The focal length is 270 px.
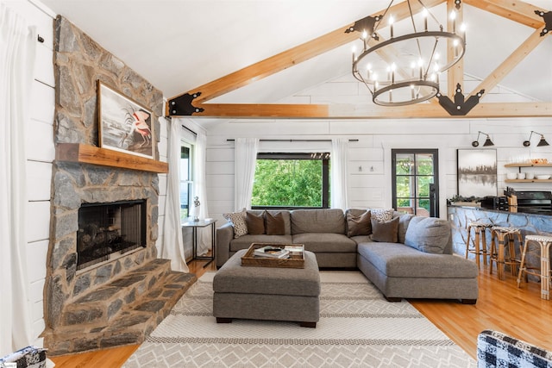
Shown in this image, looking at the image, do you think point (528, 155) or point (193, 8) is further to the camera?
point (528, 155)

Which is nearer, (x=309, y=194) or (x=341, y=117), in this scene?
(x=341, y=117)

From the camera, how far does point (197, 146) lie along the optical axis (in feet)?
16.4

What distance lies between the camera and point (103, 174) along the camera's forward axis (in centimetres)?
249

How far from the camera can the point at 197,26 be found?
2.68 metres

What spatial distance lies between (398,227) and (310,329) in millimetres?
2265

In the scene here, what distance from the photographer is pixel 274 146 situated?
217 inches

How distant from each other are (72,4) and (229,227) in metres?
3.00

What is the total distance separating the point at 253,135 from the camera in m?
5.53

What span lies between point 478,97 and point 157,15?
404 centimetres

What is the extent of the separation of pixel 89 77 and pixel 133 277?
6.11 feet

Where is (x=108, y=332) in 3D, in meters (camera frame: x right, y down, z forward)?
(-1.25, 1.10, 2.05)

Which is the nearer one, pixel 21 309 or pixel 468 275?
pixel 21 309

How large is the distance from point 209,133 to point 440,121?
4596mm

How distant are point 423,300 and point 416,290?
0.22 metres

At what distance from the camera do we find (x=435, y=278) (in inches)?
112

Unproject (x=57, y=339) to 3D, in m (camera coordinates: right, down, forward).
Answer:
(-1.54, 1.10, 1.94)

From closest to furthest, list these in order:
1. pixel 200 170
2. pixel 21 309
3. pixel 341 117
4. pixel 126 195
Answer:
pixel 21 309 → pixel 126 195 → pixel 341 117 → pixel 200 170

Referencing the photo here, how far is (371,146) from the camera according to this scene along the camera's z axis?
5492 millimetres

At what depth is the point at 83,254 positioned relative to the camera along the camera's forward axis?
2355 mm

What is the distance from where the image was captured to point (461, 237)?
479 centimetres

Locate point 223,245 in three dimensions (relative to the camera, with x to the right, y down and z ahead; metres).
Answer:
(-0.76, 0.89, 3.99)

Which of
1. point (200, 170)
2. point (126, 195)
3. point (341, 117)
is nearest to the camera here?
point (126, 195)
